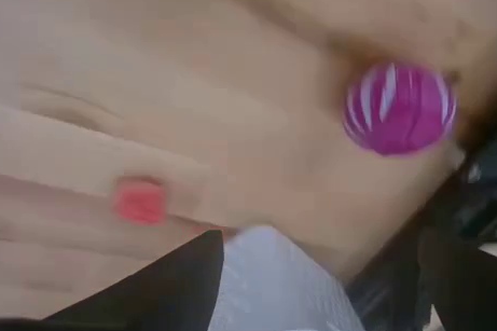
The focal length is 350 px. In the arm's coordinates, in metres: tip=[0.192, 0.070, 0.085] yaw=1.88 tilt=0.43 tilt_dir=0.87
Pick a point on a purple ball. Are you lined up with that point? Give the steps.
Purple ball: at (400, 99)
Where the gripper would land: (268, 92)
Error right in the image ≈ 0.061 m
Error up in the image ≈ 0.004 m
Image right, in the arm's axes = (cos(yaw), sin(yaw)) = (cos(1.88), sin(1.88)) = (-0.304, 0.953)
Image up, in the arm's axes = (-sin(yaw), cos(yaw)) = (-0.953, -0.304)
Move = error right × image right + error up × image up = 0.061 × (-0.304, 0.953) + 0.004 × (-0.953, -0.304) = (-0.022, 0.057) m
Target = tip + move = (0.192, 0.070) + (-0.022, 0.057) = (0.170, 0.127) m
Distance to move = √((-0.022)² + 0.057²) = 0.061 m
Lined up (within 0.02 m)? 0.061 ≥ 0.02, so no
